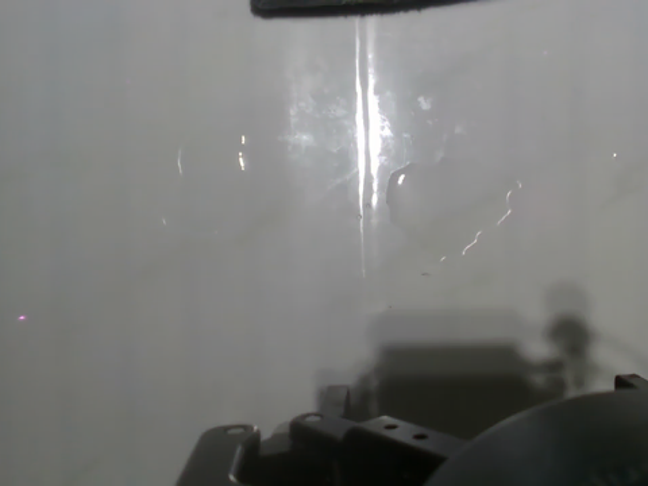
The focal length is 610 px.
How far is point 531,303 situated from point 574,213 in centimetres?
6.9

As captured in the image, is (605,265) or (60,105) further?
(60,105)

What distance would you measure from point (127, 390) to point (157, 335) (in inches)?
1.72

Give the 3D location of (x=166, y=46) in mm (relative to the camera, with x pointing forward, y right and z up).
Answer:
(434, -108, 136)

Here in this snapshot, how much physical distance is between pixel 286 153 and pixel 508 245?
0.550ft

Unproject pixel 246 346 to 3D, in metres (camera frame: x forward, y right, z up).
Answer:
(0.433, -0.054, -0.072)

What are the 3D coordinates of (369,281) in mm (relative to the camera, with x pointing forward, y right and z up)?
(426, 32, -27)

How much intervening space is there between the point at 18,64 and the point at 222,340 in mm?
237

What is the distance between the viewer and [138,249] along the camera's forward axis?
0.438m

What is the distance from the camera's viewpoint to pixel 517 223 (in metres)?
0.418

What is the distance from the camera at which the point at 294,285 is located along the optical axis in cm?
43.0

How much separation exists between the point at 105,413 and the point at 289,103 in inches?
9.91

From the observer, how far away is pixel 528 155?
1.365 feet

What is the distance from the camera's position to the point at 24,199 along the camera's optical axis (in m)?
0.443

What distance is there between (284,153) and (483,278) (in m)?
0.165

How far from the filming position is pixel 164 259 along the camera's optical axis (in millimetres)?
436

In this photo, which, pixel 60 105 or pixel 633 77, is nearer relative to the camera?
pixel 633 77

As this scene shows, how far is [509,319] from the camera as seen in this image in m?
0.419

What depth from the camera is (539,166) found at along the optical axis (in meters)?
0.416

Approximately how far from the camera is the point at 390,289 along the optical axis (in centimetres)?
42.5
